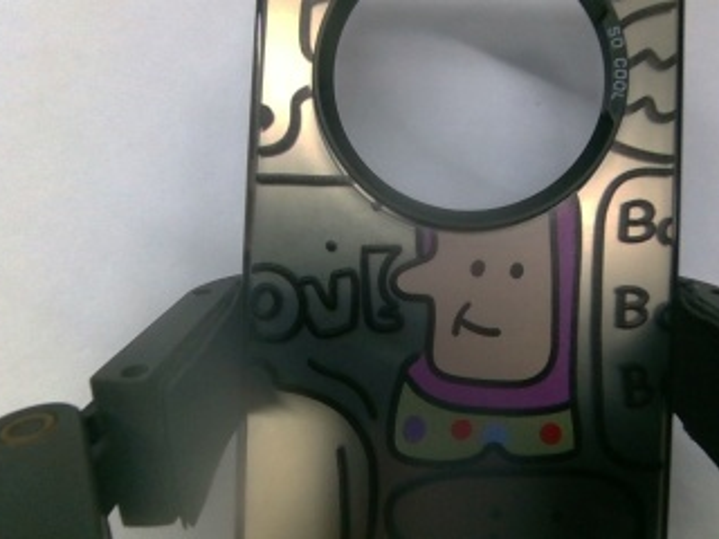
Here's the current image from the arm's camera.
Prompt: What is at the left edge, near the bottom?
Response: A dark gripper finger

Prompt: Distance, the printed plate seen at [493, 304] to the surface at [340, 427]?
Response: 3.1 centimetres

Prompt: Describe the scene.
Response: A shiny phone case with cartoon art and a large round camera opening is seen against a plain pale background. A smiling character with a purple hood and a green collar with colored dots is drawn on it. Dark gripper fingers reach in from both sides.

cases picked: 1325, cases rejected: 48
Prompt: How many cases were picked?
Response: 1325 cases

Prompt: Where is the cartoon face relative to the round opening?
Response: The cartoon face is just below the round opening.

